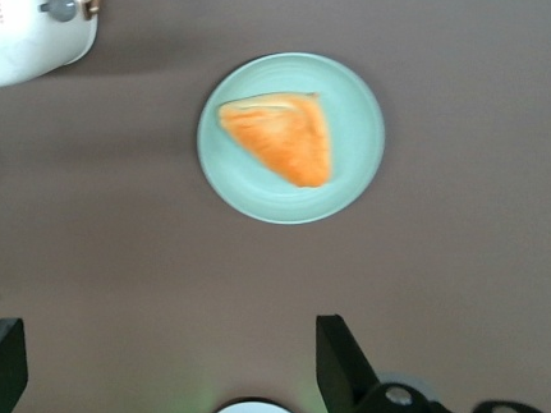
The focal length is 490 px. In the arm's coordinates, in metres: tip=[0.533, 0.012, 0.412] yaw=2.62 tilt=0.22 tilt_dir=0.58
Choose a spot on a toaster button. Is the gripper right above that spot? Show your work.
Toaster button: at (62, 5)
Spot straight below the gripper: (236, 72)
Gap right in the picture: about -0.134 m
Gap up in the picture: about 0.081 m
Picture right, in the arm's axes = (cos(yaw), sin(yaw)) = (cos(2.62), sin(2.62)) = (-0.867, 0.498)
Picture up, in the arm's axes = (-sin(yaw), cos(yaw)) = (-0.498, -0.867)
Move = gap right * picture right + gap up * picture up = -0.134 * (-0.867, 0.498) + 0.081 * (-0.498, -0.867) = (0.076, -0.137) m
New position = tip + move = (0.533, 0.012) + (0.076, -0.137) = (0.609, -0.125) m
Length of the move = sqrt(0.076^2 + (-0.137)^2) = 0.157 m
Lined up (within 0.02 m)? 0.157 >= 0.02, so no
